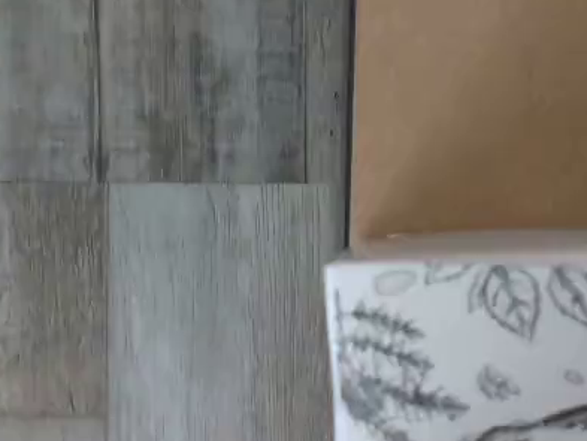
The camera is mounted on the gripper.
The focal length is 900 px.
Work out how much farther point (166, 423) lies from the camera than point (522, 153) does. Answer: 7.8 cm.
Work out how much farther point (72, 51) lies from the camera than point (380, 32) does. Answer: 7.8 cm.
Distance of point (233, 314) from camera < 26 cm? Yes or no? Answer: No.
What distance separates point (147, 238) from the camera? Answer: 37.5 cm.
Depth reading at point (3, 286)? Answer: 37.6 cm.
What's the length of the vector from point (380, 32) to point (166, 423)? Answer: 18.3 cm.
